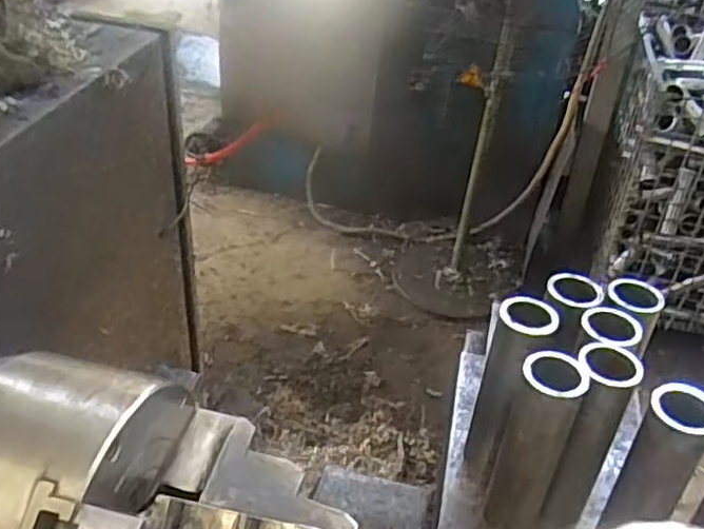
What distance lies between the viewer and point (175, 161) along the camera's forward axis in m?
0.85

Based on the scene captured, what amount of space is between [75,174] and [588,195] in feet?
6.04

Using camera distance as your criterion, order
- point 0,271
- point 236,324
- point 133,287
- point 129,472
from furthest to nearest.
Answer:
point 236,324 > point 133,287 > point 0,271 > point 129,472

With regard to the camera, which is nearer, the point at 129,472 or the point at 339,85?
the point at 129,472

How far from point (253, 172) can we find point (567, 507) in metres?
2.15

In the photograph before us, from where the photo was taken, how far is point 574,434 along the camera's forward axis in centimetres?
52.0

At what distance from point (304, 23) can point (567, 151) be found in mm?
923

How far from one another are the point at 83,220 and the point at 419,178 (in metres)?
1.82

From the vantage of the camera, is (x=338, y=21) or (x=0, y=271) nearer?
(x=0, y=271)

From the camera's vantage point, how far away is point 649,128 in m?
1.76

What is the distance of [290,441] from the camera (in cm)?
161.3

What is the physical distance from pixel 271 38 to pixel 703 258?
1.47m

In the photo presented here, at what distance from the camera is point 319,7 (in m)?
2.29

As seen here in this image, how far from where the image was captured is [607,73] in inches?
78.40

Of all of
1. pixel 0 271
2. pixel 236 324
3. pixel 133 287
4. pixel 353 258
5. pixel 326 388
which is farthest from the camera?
pixel 353 258

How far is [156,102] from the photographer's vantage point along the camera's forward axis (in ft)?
2.57

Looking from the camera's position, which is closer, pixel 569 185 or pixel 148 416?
pixel 148 416

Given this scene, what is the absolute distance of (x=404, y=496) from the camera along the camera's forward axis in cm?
64.8

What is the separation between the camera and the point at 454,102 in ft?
7.48

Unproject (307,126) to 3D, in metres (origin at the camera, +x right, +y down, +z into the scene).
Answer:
(-0.148, -0.456, 2.403)

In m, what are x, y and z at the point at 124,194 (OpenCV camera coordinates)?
(-0.234, -0.072, 0.749)

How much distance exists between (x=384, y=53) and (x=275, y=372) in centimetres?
105.5

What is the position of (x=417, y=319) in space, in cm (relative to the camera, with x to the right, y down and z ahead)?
(19.4, 16.3, 209.3)
